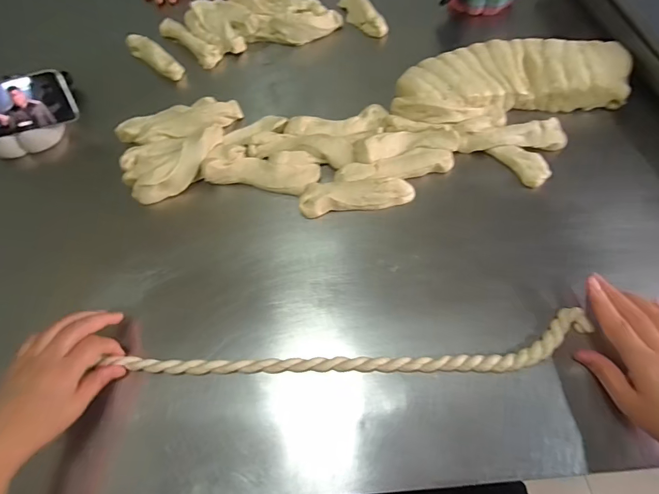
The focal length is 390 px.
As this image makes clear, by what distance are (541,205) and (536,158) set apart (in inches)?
2.43

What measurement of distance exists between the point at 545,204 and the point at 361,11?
467 mm

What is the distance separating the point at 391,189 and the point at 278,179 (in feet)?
0.49

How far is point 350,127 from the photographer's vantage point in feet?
1.82

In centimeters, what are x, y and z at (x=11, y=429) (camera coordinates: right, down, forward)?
(-25.8, 14.8, 31.3)

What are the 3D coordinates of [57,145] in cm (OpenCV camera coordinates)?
(-43.0, -16.1, 61.0)

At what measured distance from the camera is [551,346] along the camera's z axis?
0.38 metres

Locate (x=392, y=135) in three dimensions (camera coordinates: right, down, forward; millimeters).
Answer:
(86, -153, 527)

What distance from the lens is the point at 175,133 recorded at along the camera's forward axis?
57.3 centimetres

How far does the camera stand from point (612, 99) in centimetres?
54.5

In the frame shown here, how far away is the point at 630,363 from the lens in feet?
1.13

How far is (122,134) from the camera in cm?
57.3

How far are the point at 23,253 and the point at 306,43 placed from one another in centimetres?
72.7

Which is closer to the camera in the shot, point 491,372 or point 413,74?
point 491,372

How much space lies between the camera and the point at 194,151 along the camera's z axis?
52.6 centimetres

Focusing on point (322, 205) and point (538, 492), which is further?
point (538, 492)

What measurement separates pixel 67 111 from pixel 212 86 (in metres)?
0.23

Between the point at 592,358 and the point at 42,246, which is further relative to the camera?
the point at 42,246

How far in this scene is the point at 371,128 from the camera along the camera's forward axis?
556 mm

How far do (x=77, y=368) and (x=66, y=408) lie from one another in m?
0.04

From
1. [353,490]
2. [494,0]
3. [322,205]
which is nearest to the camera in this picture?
[353,490]

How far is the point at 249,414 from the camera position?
15.19 inches

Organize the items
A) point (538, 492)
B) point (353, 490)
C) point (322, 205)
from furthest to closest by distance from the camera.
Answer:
point (538, 492) > point (322, 205) > point (353, 490)
